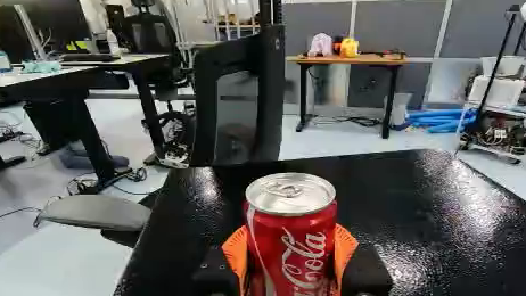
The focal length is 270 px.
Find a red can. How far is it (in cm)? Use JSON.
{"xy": [289, 206], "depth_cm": 15.1}
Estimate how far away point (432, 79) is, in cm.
283.3
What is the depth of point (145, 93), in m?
2.033
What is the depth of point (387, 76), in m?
2.829
